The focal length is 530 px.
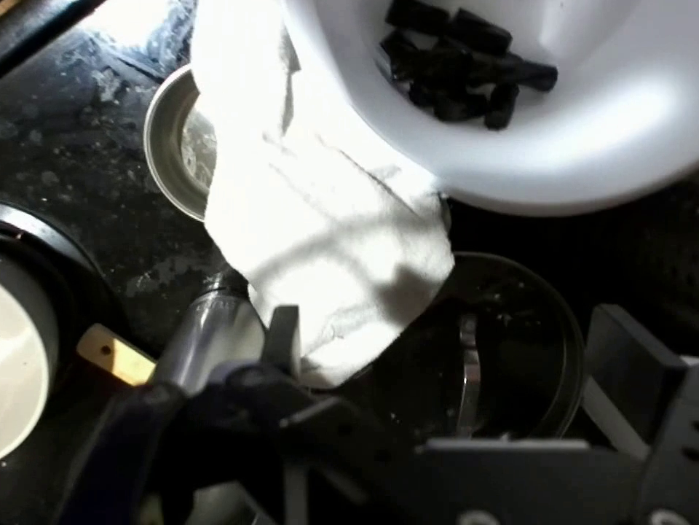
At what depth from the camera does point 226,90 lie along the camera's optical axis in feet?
1.063

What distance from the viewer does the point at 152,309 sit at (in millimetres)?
416

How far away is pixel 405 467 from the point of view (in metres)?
0.082

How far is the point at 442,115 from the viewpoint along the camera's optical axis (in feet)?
1.198

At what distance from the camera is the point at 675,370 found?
0.411 ft

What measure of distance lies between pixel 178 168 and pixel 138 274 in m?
0.091

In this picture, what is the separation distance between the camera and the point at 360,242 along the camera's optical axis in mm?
325

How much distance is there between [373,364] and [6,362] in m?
0.284

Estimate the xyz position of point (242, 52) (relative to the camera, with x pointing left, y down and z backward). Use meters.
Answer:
(0.064, -0.124, -0.317)

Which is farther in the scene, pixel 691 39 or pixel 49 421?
pixel 49 421

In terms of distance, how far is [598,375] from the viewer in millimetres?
156

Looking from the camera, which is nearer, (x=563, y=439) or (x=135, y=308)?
(x=135, y=308)

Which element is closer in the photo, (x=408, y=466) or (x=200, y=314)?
(x=408, y=466)

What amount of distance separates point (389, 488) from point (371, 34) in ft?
1.077

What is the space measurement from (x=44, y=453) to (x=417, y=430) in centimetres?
31.7

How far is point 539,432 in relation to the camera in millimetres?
482

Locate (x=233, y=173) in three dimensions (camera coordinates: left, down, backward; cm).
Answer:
(7.5, -5.7, -34.2)

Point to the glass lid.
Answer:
(507, 345)
